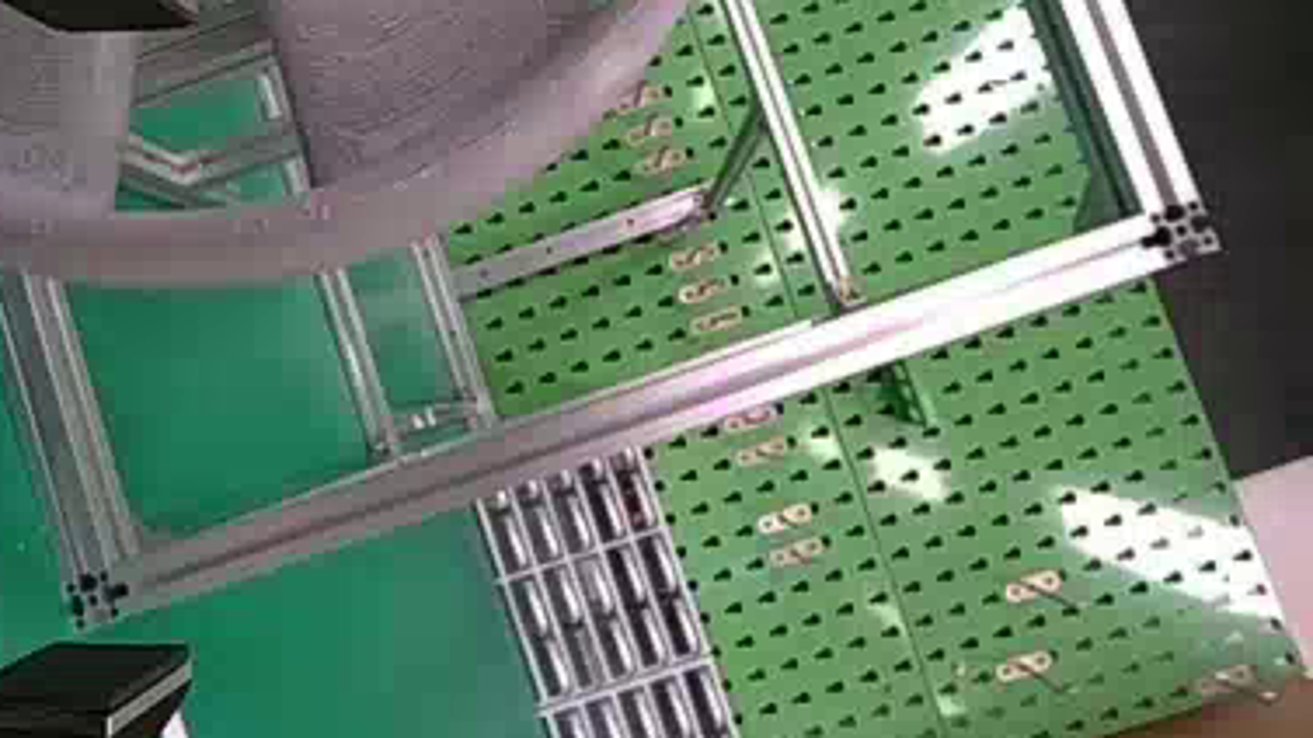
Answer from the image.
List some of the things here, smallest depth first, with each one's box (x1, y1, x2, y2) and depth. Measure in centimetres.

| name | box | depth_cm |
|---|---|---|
| aluminum profile frame | [286, 157, 401, 460] | 67.3 |
| aluminum profile frame | [411, 237, 495, 432] | 109.1 |

